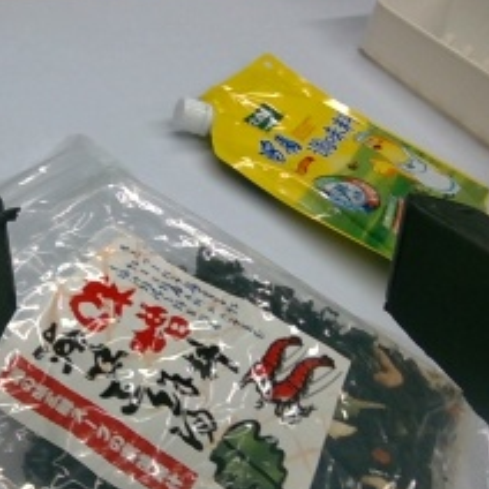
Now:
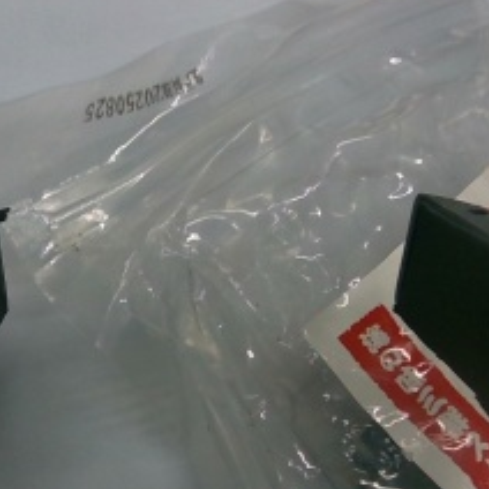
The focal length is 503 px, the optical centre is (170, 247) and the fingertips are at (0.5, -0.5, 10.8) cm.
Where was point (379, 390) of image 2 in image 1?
[13, 399]
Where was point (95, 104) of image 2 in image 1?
out of view
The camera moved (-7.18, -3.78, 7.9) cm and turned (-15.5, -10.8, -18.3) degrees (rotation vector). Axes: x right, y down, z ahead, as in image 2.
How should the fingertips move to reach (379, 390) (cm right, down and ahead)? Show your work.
Match in image 1: (13, 399)
Lens distortion: small
Corrected for the turn = (13, 399) rotated by (15.5, 10.8, 18.3) degrees = (99, 219)
Shift in x = 99 - 379 = -280 px
Pixels from centre = 99 - 170 = -71 px
Depth = (focal length * move right - pixels from centre * move ahead) / shift = (503 * (-7.18) - (-71) * 7.9) / (-280) = (-3611.54 - (-560.9)) / (-280) = -3050.64 / (-280) = 10.9 cm
Right of the camera = (x - centre x) * depth / focal length = (379 - 170) * 10.9 / 503 = 4.5 cm
Down from the camera = (y - centre y) * depth / focal length = (390 - 247) * 10.9 / 503 = 3.1 cm
From the fingertips = (right, down, depth) - fingertips = (4.5, 3.1, 10.9) - (0.5, -0.5, 10.8) = (4.0, 3.6, 0.1) cm
Would the fingertips close on that exact spot? no
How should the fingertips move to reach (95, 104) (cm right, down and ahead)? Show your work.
Match in image 1: out of view, so can't triangulate
Depth by eye ≈ 13.3 cm
Right of the camera = (x - centre x) * depth / focal length = (95 - 170) * 13.3 / 503 = -2.0 cm
Down from the camera = (y - centre y) * depth / focal length = (104 - 247) * 13.3 / 503 = -3.8 cm
From the fingertips = (right, down, depth) - fingertips = (-2.0, -3.8, 13.3) - (0.5, -0.5, 10.8) = (-2.5, -3.3, 2.5) cm
Would the fingertips close on that exact spot? no
